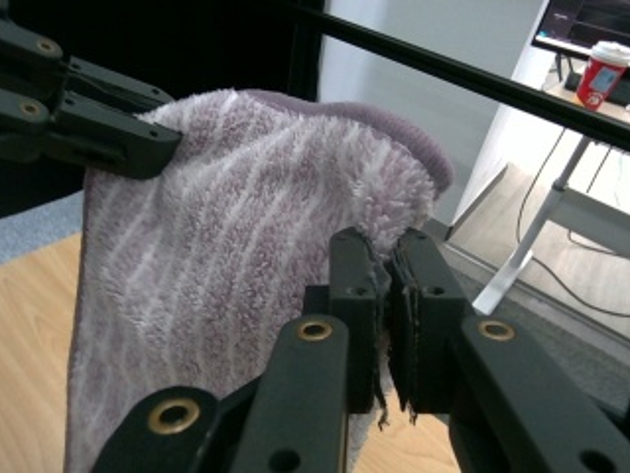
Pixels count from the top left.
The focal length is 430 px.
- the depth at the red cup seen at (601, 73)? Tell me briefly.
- The distance between the lens and the red cup seen at (601, 73) is 92.2 centimeters.
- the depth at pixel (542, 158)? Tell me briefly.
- The distance between the lens and pixel (542, 158) is 242.7 centimeters.
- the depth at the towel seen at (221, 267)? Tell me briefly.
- The distance between the lens and the towel seen at (221, 267) is 14.9 centimeters.
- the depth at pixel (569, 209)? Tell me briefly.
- The distance between the lens and pixel (569, 209) is 144.3 centimeters.
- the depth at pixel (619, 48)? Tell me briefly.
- The distance between the lens and pixel (619, 48) is 91.1 centimeters.
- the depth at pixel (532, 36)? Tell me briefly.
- The distance between the lens and pixel (532, 36) is 121.9 centimeters.
